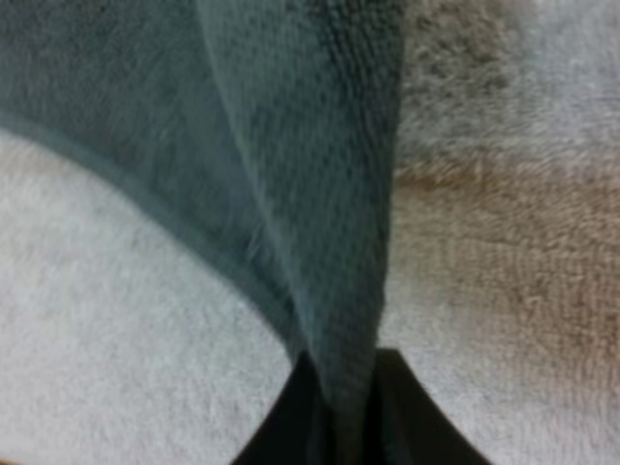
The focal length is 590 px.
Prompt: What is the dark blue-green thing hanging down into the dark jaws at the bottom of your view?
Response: It is a piece of soft cloth, probably a towel.

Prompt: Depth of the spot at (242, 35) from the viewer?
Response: About 0.100m.

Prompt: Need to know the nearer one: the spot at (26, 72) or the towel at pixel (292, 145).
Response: The towel at pixel (292, 145).

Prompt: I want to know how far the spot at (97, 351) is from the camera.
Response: About 0.249m.

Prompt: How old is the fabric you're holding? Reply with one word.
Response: Unknown

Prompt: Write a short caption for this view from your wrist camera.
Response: A gripper pinches a teal cloth above a pale, fuzzy surface with brown bands.

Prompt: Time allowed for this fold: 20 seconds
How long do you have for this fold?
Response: 20 seconds

